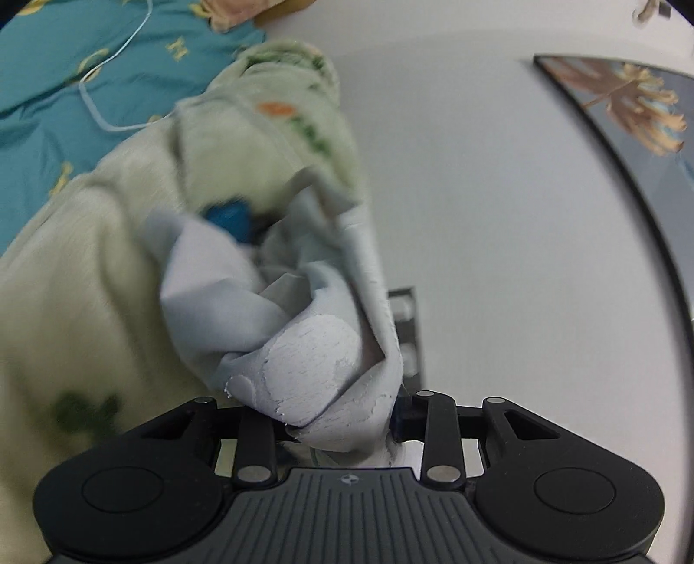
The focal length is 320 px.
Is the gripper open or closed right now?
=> Partly open, cloth between the jaws
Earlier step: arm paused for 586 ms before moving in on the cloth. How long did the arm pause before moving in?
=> 586 ms
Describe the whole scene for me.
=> A black two-sided gripper sits at the bottom of the frame with a crumpled light cloth between its jaws. Behind it is pale green fabric with a printed pattern, and teal fabric with yellow motifs and a thin white cord at the upper left. A plain white wall fills much of the right side, with a dark-framed picture at the edge.
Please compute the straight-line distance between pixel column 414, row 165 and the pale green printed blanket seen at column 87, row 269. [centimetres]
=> 64.9 cm
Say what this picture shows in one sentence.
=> A wrist-camera view of a black gripper with a bunched pale grey-white cloth at its jaws, above soft bedding next to a white wall.
